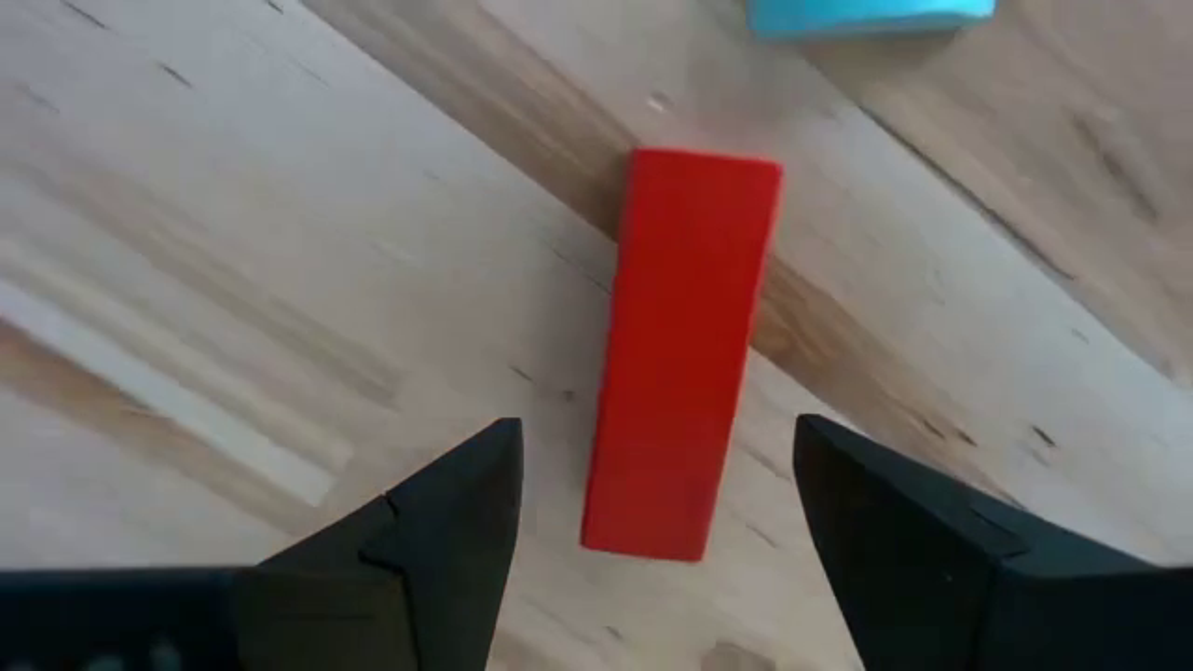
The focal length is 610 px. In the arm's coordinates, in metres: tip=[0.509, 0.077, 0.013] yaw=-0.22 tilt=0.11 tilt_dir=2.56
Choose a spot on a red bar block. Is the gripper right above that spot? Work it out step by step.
Red bar block: at (681, 355)
Going straight down, the gripper lands at: (667, 438)
Offset right in the image ≈ 0.002 m
Offset up in the image ≈ 0.016 m
Image right, in the arm's axes = (cos(yaw), sin(yaw)) = (cos(-0.22), sin(-0.22)) = (0.976, -0.218)
Image up, in the arm's axes = (-sin(yaw), cos(yaw)) = (0.218, 0.976)
Move = offset right * image right + offset up * image up = 0.002 * (0.976, -0.218) + 0.016 * (0.218, 0.976) = (0.005, 0.015) m
Goal = tip + move = (0.509, 0.077) + (0.005, 0.015) = (0.514, 0.092) m
Length of the move = sqrt(0.005^2 + 0.015^2) = 0.016 m
Lined up (within 0.02 m)? 0.016 < 0.02, so yes
